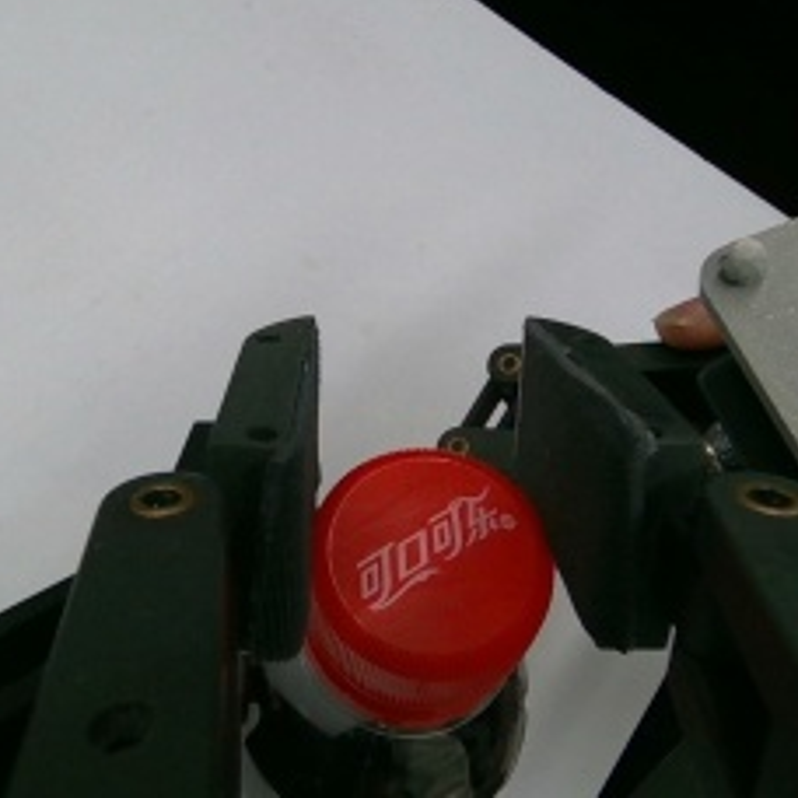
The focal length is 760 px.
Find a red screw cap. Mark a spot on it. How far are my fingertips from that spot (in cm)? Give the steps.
Where the fingertips would meet: at (435, 391), depth ≈ 11.2 cm
Red screw cap: at (428, 575), depth ≈ 9.1 cm
Forward = object depth − fingertip depth = 9.1 − 11.2 = -2.1 cm
Right of the fingertips ≈ -0.3 cm
Down from the fingertips ≈ 2.2 cm
Distance = √(forward² + right² + down²) = √((-2.1)² + (-0.3)² + 2.2²) = 3.1 cm
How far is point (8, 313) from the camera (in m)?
0.307
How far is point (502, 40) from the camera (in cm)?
47.2
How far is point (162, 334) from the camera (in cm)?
31.9
